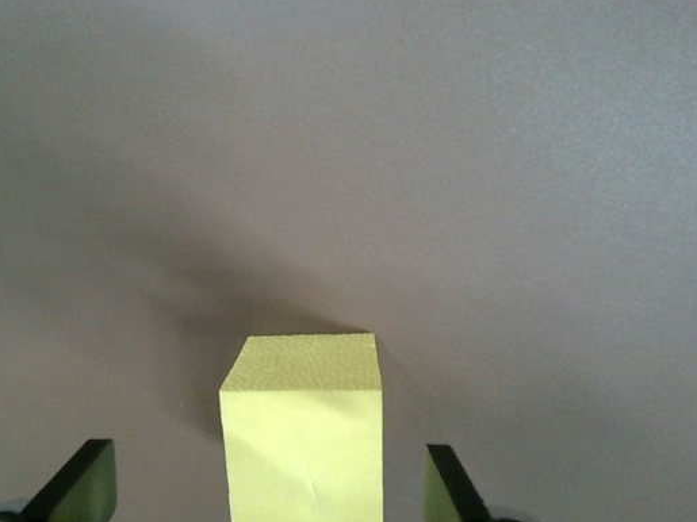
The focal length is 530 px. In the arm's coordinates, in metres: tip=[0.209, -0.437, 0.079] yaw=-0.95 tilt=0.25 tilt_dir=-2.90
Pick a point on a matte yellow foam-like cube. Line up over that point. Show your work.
Matte yellow foam-like cube: at (301, 395)
Where the gripper would land: (282, 416)
Offset right in the picture: about 0.007 m
Offset up in the picture: about 0.008 m
Picture right, in the arm's axes = (cos(yaw), sin(yaw)) = (cos(-0.95), sin(-0.95)) = (0.582, -0.813)
Picture up, in the arm's axes = (-sin(yaw), cos(yaw)) = (0.813, 0.582)
Move = offset right * picture right + offset up * picture up = 0.007 * (0.582, -0.813) + 0.008 * (0.813, 0.582) = (0.011, -0.001) m
Goal = tip + move = (0.209, -0.437) + (0.011, -0.001) = (0.220, -0.438) m
Distance to move = sqrt(0.011^2 + (-0.001)^2) = 0.011 m
Already lined up (within 0.02 m)? 0.011 < 0.02, so yes
